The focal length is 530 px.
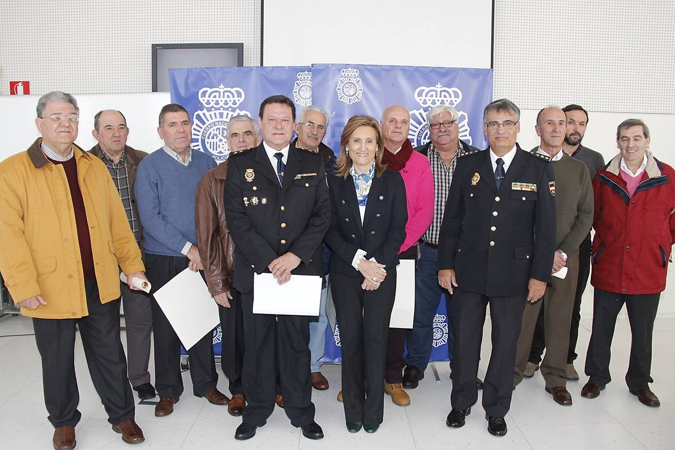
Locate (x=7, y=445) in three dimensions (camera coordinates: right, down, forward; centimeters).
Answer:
(-177, 119, 283)

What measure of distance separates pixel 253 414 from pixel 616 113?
14.2 feet

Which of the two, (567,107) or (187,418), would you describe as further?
(567,107)

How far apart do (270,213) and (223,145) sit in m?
1.43

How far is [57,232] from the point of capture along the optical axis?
2553mm

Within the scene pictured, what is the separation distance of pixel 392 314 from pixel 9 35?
16.2ft

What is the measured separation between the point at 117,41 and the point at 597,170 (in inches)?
180

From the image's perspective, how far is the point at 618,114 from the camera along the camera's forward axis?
5.07 meters

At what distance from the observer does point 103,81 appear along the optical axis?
5365 millimetres

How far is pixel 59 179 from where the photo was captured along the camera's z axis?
2571 millimetres

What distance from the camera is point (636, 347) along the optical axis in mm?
3394

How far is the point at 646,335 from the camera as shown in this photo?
3.37m

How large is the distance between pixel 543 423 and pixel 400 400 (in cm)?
84

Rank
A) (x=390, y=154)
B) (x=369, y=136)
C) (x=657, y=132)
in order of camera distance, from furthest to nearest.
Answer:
(x=657, y=132) > (x=390, y=154) > (x=369, y=136)

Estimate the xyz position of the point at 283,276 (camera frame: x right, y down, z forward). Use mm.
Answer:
(-276, 264, 2689)

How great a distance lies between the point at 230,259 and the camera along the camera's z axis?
9.96 ft

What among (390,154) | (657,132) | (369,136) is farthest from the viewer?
(657,132)

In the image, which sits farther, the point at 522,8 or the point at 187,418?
the point at 522,8

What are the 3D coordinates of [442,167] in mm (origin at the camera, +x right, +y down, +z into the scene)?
(695, -379, 3526)

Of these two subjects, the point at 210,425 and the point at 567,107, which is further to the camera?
the point at 567,107

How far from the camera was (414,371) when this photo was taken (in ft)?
12.0

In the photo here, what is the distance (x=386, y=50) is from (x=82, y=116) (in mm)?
2817

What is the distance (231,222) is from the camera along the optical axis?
2.76 metres
